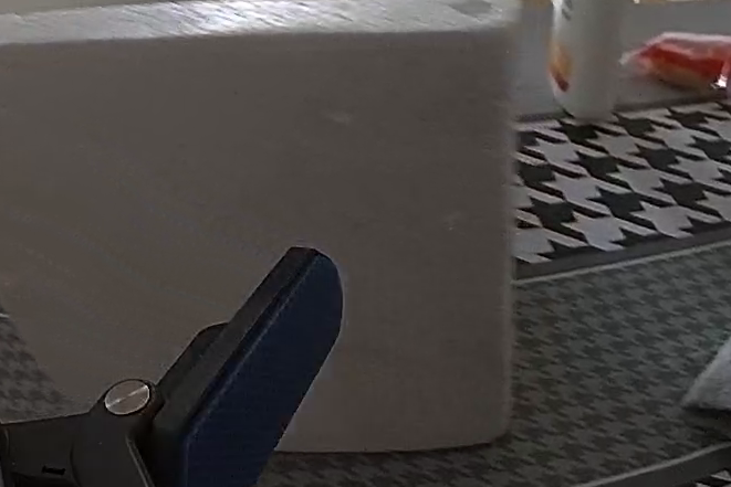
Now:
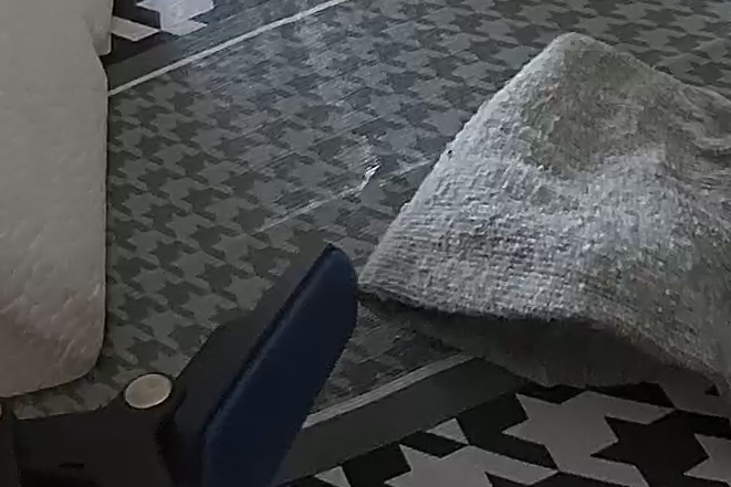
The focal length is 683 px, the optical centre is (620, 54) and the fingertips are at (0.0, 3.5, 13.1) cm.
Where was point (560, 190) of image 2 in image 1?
out of view
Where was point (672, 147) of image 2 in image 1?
out of view
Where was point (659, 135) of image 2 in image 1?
out of view
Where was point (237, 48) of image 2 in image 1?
[576, 277]
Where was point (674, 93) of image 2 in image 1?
out of view
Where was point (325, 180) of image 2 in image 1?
[647, 356]
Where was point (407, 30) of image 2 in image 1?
[684, 283]
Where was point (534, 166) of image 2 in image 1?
out of view
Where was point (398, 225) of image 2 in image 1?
[708, 374]
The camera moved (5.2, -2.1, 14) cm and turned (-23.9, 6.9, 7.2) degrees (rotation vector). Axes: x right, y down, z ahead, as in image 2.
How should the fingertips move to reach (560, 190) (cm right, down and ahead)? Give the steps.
Match in image 1: out of view, so can't triangulate
Depth by eye ≈ 11.9 cm
Right of the camera = (x - centre x) × depth / focal length = (560 - 620) × 11.9 / 683 = -1.0 cm
Down from the camera = (y - centre y) × depth / focal length = (190 - 54) × 11.9 / 683 = 2.4 cm
Offset = (right, down, depth) - fingertips = (-1.0, 2.4, 11.9) - (0.0, 3.5, 13.1) = (-1.0, -1.1, -1.2) cm
Would the fingertips close on that exact spot? maybe
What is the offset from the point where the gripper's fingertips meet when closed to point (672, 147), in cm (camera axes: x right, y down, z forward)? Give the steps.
Match in image 1: out of view, so can't triangulate
Depth by eye ≈ 14.3 cm
Right of the camera = (x - centre x) × depth / focal length = (672 - 620) × 14.3 / 683 = 1.1 cm
Down from the camera = (y - centre y) × depth / focal length = (147 - 54) × 14.3 / 683 = 1.9 cm
Offset = (right, down, depth) - fingertips = (1.1, 1.9, 14.3) - (0.0, 3.5, 13.1) = (1.1, -1.6, 1.2) cm
Would the fingertips close on that exact spot? no
